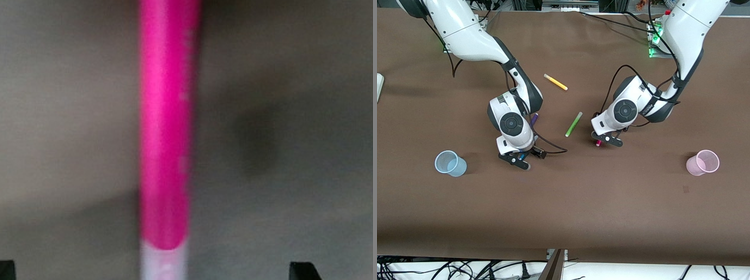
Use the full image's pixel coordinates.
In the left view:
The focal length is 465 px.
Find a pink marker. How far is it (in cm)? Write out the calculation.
Location: (165, 129)
Edge pixels: (140, 131), (190, 131)
Span in the image = 190 - 140 = 50 px
Actual span: about 1.6 cm
Distance from the camera = focal length * actual span / span in the image = 465 * 1.6 / 50 = 14.9 cm
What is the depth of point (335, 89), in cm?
15.9
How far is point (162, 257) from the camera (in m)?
0.166
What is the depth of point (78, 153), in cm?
15.8
